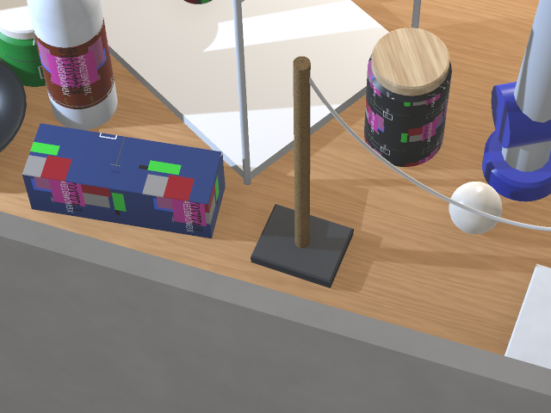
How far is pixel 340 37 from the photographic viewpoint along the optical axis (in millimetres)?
1815

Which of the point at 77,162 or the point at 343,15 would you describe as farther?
the point at 343,15

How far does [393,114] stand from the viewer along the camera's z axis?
1648mm

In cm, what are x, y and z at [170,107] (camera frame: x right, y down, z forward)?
(-11.9, -11.4, 177.4)

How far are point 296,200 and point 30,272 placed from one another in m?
0.456

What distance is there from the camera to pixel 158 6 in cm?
184.5

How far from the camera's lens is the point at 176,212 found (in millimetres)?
1654

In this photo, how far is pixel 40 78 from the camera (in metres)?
1.783

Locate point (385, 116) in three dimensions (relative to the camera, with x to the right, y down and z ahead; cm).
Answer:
(11.7, -9.6, 166.0)

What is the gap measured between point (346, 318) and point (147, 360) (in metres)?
0.211

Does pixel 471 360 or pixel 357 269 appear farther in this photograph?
pixel 357 269

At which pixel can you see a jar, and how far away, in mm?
(407, 96), 1624 mm

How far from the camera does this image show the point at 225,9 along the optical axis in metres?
1.841

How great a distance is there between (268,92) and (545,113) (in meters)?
0.341

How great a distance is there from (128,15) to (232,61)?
0.143 metres

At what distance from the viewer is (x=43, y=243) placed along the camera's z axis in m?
1.146

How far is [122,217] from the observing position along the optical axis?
5.529ft

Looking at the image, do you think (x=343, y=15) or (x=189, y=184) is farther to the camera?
(x=343, y=15)

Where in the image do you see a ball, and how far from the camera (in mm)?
(479, 200), 1641 mm
